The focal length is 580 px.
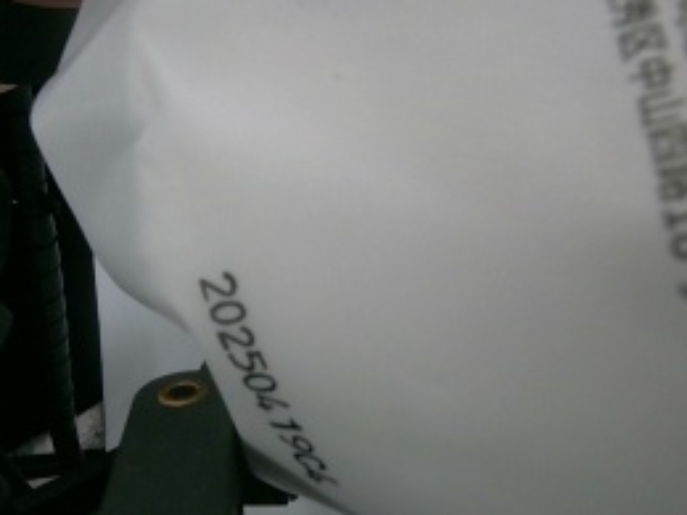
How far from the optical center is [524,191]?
2.02 inches

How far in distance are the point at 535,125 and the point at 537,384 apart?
2.5 cm

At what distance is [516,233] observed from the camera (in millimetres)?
52

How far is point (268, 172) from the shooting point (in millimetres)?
62

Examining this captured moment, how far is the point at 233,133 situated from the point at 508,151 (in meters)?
0.029

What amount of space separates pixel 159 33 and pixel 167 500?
0.055 m

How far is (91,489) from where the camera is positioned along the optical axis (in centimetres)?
8.2

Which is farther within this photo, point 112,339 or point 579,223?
point 112,339

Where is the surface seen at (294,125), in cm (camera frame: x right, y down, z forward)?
(-0.5, -1.4, 6.1)

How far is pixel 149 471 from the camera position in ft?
0.247

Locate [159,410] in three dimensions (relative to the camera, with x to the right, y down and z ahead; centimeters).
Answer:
(-2.7, 2.3, 8.7)

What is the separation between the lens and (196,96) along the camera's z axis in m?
0.065

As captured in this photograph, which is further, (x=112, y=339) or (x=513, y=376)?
(x=112, y=339)

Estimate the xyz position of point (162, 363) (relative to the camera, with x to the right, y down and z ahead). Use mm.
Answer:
(-91, 54, 294)

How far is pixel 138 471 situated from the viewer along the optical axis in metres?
0.075

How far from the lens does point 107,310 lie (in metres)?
0.361

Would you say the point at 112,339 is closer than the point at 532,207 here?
No

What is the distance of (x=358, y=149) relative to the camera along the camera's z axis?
0.058m

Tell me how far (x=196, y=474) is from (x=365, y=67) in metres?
0.054

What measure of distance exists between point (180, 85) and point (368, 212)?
2.7 centimetres

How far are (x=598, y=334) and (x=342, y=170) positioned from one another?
2.9 cm
